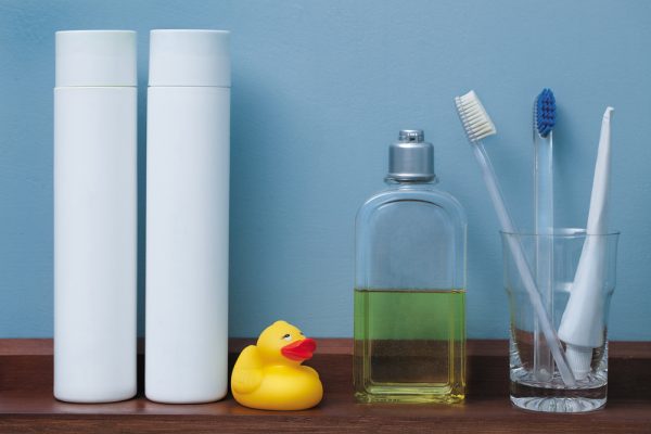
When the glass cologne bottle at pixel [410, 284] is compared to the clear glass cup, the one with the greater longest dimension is the glass cologne bottle.
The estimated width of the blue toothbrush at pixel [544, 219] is 1.1 centimeters.
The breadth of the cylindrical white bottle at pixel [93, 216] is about 4.9 centimeters.
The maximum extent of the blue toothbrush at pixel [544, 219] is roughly 18.3 centimeters.
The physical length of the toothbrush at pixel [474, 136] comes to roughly 19.1 centimeters.
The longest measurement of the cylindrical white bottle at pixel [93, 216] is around 22.5 centimeters.
